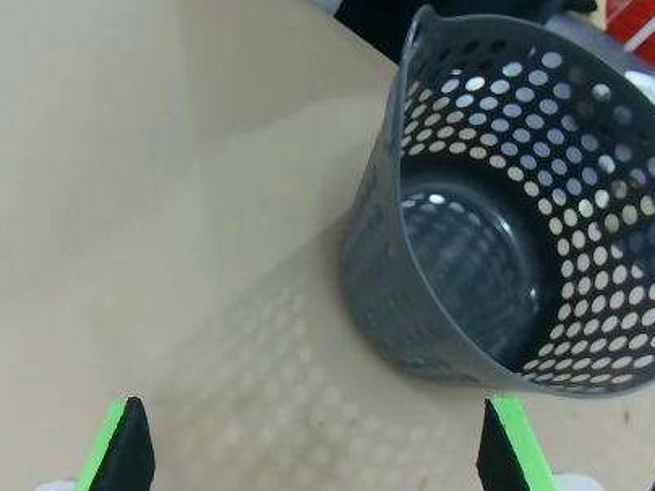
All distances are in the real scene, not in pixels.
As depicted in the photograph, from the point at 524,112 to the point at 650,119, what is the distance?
0.100 m

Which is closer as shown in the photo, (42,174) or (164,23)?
(42,174)

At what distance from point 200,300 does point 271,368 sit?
0.078 m

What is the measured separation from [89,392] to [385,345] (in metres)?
0.232

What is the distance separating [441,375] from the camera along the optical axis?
44.2cm

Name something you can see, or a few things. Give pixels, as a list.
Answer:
- black mesh basket (553, 235)

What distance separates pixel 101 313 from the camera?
438 millimetres

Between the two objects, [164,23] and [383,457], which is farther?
[164,23]

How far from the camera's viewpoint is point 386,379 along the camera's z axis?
47.8cm

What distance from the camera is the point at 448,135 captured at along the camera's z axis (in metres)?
0.471

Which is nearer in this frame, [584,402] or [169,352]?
[169,352]

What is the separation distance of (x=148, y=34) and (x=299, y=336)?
12.42 inches

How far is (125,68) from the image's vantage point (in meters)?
0.505

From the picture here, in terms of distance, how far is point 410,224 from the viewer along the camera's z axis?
1.704 ft

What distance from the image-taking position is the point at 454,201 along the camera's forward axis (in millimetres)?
533

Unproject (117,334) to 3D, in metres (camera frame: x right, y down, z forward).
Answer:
(-0.163, 0.069, 0.437)

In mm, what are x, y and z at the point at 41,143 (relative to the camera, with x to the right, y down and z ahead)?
(-248, -89, 465)

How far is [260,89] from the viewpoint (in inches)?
20.86
